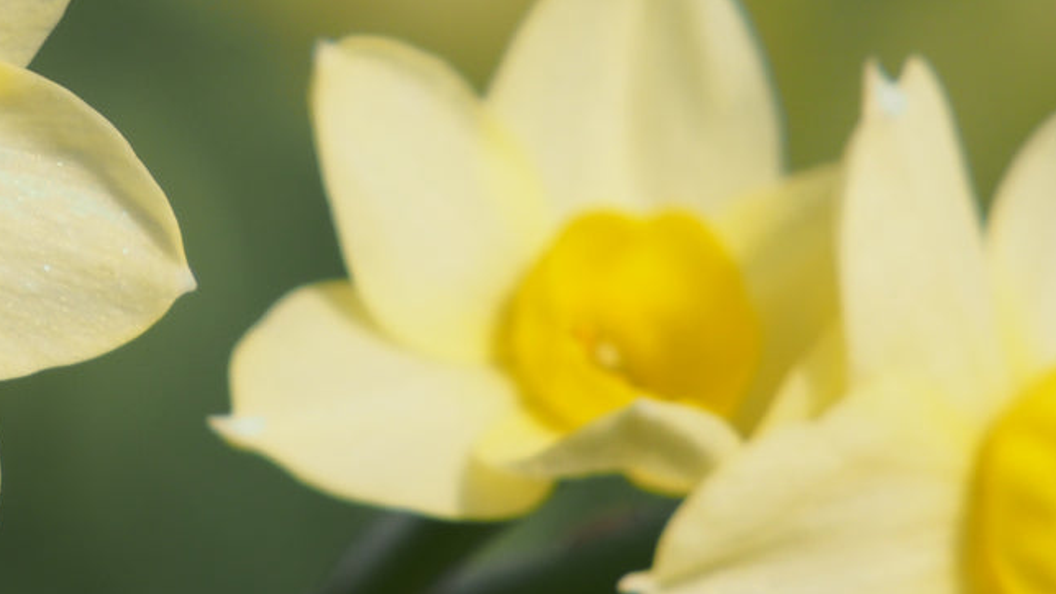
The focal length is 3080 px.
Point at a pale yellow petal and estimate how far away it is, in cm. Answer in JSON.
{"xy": [915, 246], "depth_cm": 15.8}
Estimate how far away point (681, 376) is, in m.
0.17
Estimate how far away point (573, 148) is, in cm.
17.8
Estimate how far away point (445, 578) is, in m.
0.16
